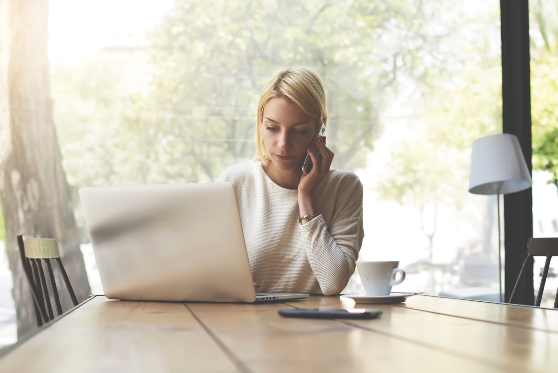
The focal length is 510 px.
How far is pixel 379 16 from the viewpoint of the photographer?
3.25 meters

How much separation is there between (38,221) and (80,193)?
2.08 meters

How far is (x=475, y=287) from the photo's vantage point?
3229 mm

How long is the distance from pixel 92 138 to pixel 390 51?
6.28 feet

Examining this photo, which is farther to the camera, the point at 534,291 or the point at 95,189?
the point at 534,291

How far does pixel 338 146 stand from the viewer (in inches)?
125

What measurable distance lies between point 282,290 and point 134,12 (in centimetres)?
218

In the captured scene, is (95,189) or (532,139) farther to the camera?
(532,139)

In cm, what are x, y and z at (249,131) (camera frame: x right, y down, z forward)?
(-18, -34, 311)

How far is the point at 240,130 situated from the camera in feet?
10.2

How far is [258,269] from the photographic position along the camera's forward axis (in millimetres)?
1622

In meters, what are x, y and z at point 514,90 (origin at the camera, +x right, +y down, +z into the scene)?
(1.54, -0.63, 3.34)

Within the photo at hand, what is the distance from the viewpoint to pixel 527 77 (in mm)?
3312

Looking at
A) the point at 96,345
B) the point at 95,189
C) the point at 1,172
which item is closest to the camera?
the point at 96,345

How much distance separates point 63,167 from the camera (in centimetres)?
294

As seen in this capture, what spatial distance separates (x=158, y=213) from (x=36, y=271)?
500 millimetres

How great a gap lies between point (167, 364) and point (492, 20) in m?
3.53

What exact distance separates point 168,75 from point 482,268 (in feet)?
7.58

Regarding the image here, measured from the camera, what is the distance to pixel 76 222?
9.58 ft

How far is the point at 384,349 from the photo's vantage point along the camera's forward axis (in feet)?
1.68

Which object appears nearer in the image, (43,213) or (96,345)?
(96,345)

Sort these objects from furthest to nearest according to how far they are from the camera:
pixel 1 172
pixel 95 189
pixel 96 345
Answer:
pixel 1 172 → pixel 95 189 → pixel 96 345

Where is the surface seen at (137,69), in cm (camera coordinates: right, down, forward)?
(-85, -70, 304)
